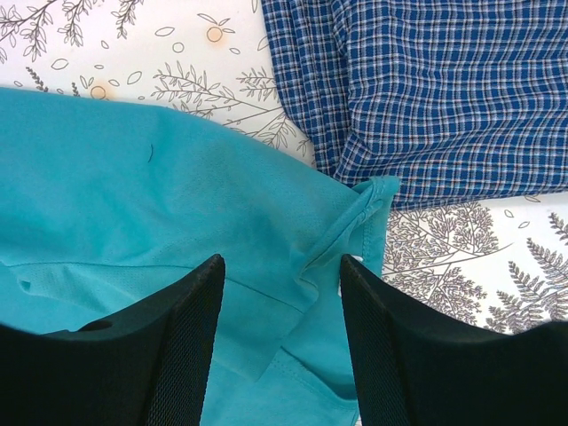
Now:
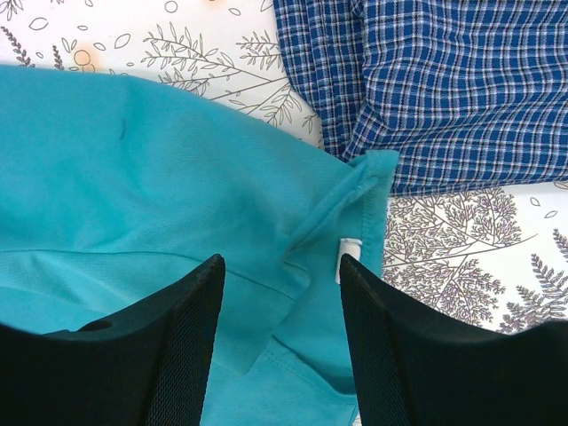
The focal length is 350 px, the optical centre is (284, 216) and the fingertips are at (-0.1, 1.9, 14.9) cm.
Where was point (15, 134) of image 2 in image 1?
[49, 155]
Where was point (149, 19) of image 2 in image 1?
[158, 58]
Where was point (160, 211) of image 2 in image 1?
[182, 229]
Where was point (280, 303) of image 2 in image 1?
[289, 316]
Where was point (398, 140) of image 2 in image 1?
[382, 163]
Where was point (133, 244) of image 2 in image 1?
[157, 258]
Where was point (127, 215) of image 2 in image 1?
[152, 231]
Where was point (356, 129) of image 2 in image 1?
[344, 153]
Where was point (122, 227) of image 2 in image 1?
[147, 243]
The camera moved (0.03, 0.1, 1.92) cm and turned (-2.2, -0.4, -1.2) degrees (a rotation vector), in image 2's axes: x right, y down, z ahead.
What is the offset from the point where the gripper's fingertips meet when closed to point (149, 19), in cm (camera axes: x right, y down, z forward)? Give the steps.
In image 1: (158, 58)
Lens distortion: small
Corrected for the turn = (158, 58) rotated by (2.2, 0.4, 1.2) degrees = (162, 39)
Shift in y = 39 - 19 = 20 px
Pixels from centre = 39 - 216 = -177 px
Depth = (focal length * move down - pixels from centre * move ahead) / shift = (350 * 0.1 - (-177) * 1.92) / 20 = (35 - (-339.84)) / 20 = 374.84 / 20 = 18.7 cm
Right of the camera ~ -7.3 cm
Down from the camera ~ -10.7 cm
Offset = (right, down, depth) - fingertips = (-7.3, -10.7, 18.7) - (-0.1, 1.9, 14.9) = (-7.2, -12.6, 3.8) cm
Between the fingers? no
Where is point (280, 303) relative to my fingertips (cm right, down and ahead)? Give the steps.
In image 1: (289, 316)
Lens distortion: small
Corrected for the turn = (289, 316) rotated by (2.2, 0.4, 1.2) degrees = (289, 302)
Shift in x = 289 - 280 = 9 px, too small to triangulate
Estimated depth ~ 20.6 cm
Right of the camera = (x - centre x) * depth / focal length = (280 - 284) * 20.6 / 350 = -0.2 cm
Down from the camera = (y - centre y) * depth / focal length = (303 - 216) * 20.6 / 350 = 5.1 cm
Offset = (right, down, depth) - fingertips = (-0.2, 5.1, 20.6) - (-0.1, 1.9, 14.9) = (-0.1, 3.2, 5.7) cm
Between the fingers? no
